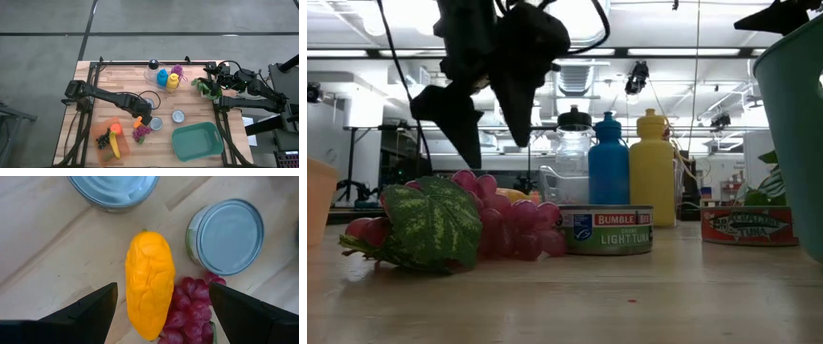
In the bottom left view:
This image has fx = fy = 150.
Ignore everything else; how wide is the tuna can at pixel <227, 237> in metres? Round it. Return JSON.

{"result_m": 0.09}

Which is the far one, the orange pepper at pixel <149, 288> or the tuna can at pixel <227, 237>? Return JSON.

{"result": "tuna can"}

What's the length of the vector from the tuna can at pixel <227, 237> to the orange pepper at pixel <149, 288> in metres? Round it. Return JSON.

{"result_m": 0.10}

